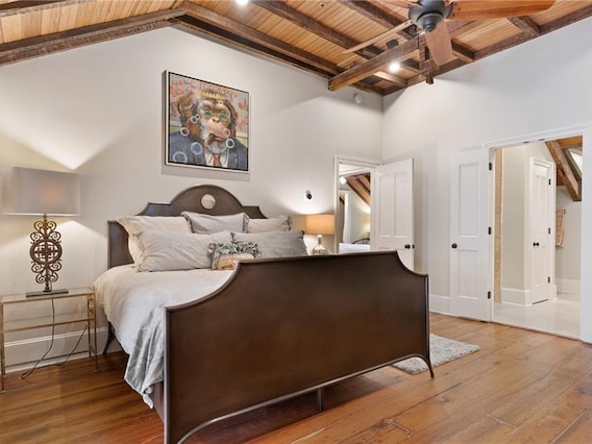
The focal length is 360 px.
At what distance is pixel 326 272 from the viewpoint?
2137mm

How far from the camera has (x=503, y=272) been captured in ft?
18.1

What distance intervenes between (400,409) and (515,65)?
13.4 feet

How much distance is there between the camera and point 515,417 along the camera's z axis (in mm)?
2117

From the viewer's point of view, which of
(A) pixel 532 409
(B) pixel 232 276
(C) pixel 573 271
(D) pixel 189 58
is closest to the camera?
(B) pixel 232 276

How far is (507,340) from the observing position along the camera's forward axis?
11.9 feet

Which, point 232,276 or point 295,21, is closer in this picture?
point 232,276

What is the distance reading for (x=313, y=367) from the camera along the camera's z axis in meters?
2.09

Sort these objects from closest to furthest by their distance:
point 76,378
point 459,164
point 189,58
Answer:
point 76,378
point 189,58
point 459,164

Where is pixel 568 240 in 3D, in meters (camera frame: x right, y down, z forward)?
(4.81, 0.32, 6.33)

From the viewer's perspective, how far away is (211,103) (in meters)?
4.00

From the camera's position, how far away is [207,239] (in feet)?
10.7

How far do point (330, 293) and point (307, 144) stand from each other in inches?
122

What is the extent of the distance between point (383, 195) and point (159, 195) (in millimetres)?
3278

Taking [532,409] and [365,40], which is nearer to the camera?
[532,409]

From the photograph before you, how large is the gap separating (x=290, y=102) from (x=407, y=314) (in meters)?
3.23

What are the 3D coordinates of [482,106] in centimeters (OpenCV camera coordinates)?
(234, -144, 451)

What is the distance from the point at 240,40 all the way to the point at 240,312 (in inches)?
143

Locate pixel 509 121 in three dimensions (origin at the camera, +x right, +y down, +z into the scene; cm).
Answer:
(252, -119, 424)

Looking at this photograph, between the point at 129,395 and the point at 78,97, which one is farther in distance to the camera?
the point at 78,97

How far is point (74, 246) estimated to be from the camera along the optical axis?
3.23 meters

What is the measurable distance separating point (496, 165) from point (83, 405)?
5.65 meters

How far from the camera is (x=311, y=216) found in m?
4.59
